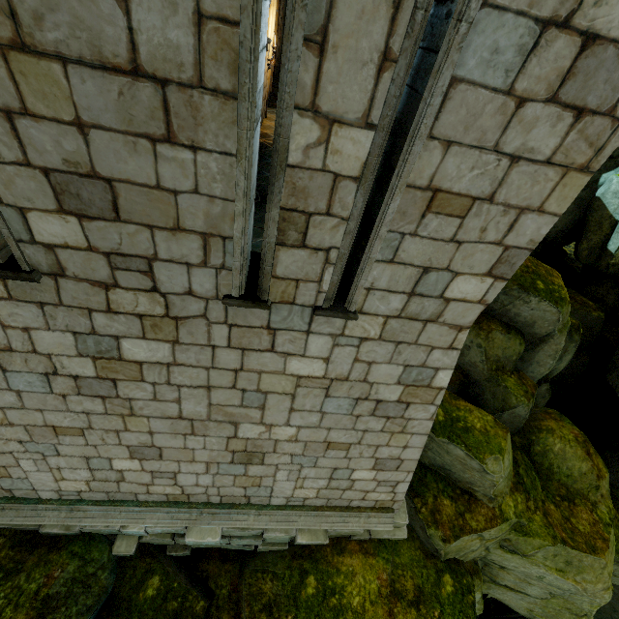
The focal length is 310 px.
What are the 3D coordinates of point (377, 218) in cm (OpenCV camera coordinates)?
(59, -80, 269)

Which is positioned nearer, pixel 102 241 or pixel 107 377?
pixel 102 241

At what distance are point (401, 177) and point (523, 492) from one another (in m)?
8.35

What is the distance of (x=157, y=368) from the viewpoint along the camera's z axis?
3.78 metres

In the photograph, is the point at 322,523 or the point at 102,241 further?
the point at 322,523

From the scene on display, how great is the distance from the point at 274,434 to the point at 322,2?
468 cm

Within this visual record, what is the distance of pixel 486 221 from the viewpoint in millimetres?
2701

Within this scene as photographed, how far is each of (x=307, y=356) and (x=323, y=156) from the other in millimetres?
2274

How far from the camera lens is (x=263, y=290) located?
125 inches

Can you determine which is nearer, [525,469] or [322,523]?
[322,523]

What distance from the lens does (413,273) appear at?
309cm

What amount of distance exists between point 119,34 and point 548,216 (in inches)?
134

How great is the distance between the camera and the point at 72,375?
3.77 m

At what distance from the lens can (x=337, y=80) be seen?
1.99 m

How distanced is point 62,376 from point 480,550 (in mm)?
8719

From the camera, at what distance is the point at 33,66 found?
1.90 metres

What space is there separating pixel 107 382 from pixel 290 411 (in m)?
2.36

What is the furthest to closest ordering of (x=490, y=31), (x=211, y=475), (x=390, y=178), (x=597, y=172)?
(x=597, y=172) > (x=211, y=475) > (x=390, y=178) > (x=490, y=31)

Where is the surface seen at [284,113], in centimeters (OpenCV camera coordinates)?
(-17, -132, 209)

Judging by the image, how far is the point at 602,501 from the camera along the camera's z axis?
768 cm

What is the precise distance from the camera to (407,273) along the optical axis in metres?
3.08

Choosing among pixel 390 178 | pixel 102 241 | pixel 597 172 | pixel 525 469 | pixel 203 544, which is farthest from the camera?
pixel 597 172

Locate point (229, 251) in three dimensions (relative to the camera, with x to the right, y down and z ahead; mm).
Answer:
(-737, -531, 2857)
